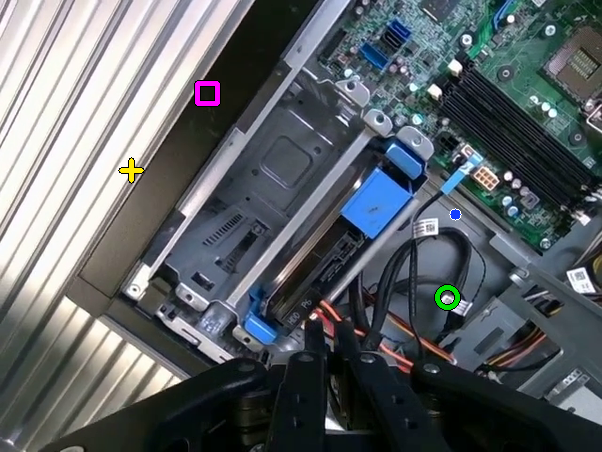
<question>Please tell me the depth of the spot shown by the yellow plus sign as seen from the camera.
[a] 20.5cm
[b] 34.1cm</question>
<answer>[b]</answer>
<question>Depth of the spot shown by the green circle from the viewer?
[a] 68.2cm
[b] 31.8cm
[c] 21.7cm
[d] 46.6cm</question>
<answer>[b]</answer>
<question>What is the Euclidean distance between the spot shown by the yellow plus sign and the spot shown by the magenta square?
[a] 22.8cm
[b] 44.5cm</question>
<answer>[a]</answer>
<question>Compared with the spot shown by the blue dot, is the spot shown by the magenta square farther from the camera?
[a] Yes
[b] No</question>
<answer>[b]</answer>
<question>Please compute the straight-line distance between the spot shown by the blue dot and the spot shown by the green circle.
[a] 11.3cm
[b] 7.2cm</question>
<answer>[b]</answer>
